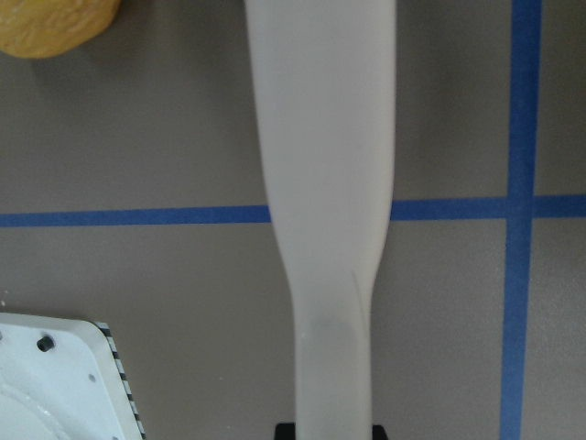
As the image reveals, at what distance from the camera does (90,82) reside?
235 millimetres

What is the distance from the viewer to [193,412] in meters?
0.31

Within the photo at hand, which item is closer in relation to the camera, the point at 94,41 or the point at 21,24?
the point at 21,24

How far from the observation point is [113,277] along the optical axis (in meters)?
0.28

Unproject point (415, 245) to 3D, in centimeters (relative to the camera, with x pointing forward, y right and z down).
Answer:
(20.4, 5.8, 1.3)

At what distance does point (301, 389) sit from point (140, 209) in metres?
0.16

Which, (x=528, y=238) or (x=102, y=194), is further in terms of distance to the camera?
(x=102, y=194)

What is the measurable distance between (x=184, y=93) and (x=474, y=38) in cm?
13.7

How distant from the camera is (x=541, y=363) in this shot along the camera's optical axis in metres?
0.20

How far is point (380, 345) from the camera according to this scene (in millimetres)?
231

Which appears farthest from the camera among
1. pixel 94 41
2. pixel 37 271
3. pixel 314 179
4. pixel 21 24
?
pixel 37 271

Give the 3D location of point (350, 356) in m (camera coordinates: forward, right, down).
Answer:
(0.134, 0.018, 0.043)

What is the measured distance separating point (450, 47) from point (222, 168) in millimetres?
123

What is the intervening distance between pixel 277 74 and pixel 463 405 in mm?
199

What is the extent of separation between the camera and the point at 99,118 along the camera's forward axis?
0.24 m

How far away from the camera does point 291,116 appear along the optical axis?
128 mm

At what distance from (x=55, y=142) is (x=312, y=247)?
0.674 feet

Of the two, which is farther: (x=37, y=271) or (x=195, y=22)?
(x=37, y=271)

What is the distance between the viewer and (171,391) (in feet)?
1.00

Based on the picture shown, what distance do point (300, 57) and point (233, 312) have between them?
175 mm

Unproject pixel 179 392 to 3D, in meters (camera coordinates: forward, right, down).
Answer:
(0.303, -0.082, 0.125)

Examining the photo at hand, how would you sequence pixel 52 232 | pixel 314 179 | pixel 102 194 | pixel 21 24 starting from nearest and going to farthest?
pixel 314 179
pixel 21 24
pixel 102 194
pixel 52 232

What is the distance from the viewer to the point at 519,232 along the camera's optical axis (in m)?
0.18
